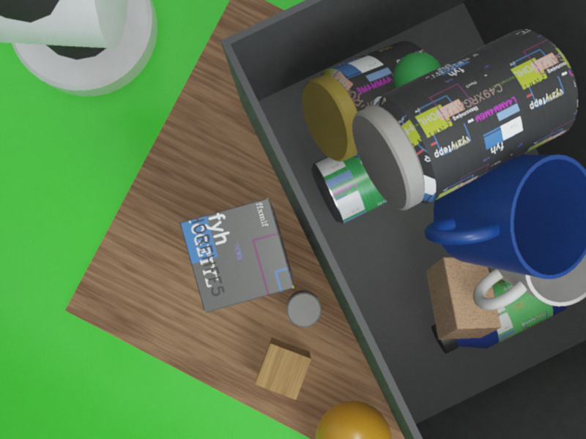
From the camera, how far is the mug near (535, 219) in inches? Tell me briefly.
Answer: Looks like 20.9 inches.
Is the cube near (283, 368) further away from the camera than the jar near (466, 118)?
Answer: yes
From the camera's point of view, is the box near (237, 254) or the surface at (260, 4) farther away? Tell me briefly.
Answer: The surface at (260, 4), by depth.
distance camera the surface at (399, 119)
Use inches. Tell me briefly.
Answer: Somewhere near 17.5 inches.
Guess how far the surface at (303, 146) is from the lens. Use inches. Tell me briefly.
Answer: 26.9 inches.
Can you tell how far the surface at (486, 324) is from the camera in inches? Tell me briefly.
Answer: The depth is 22.9 inches.
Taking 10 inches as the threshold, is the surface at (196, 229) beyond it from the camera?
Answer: yes
